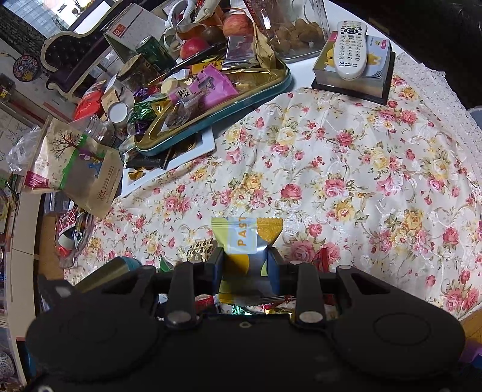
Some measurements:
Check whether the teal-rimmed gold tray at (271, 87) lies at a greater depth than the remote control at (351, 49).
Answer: Yep
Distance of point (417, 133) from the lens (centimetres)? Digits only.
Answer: 23.2
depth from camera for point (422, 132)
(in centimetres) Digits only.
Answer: 22.6
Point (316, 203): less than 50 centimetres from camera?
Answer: Yep
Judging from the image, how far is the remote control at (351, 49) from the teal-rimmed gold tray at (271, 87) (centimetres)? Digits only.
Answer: 14.3
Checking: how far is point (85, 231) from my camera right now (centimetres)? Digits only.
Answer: 41.5
